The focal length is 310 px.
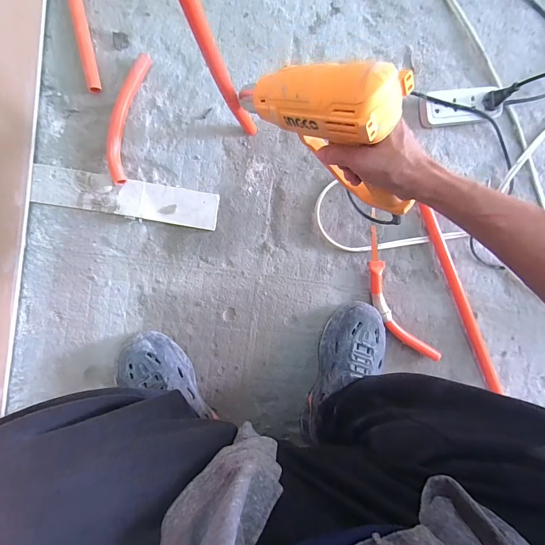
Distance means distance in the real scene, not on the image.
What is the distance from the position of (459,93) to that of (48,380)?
3.025ft

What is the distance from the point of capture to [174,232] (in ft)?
1.798

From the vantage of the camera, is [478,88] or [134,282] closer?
[134,282]

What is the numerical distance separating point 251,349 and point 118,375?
23.1cm

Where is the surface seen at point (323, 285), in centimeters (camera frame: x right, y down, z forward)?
(9.7, 2.5, 59.5)

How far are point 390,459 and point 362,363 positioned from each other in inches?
9.20

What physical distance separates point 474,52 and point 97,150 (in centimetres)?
73.8

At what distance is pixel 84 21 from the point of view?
0.488m

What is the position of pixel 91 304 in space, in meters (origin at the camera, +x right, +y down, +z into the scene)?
(-0.312, 0.056, 0.529)

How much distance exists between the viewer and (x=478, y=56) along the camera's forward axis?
623mm

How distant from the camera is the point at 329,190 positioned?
582 millimetres

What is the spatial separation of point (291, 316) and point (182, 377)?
22.0 centimetres

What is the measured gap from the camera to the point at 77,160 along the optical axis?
510 millimetres

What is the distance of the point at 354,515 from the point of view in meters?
0.296

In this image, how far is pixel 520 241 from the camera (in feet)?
0.961

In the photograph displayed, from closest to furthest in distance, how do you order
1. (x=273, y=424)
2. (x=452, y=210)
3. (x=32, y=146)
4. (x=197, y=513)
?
(x=197, y=513) < (x=452, y=210) < (x=32, y=146) < (x=273, y=424)

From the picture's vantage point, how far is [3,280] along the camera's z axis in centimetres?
47.3

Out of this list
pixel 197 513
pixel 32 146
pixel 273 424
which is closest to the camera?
pixel 197 513

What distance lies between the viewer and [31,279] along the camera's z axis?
511mm

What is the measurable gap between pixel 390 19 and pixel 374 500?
0.767 meters

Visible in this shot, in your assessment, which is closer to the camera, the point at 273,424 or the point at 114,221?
the point at 114,221

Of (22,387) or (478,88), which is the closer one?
(22,387)

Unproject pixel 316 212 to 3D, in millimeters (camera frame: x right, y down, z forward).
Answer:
(81, -110, 574)
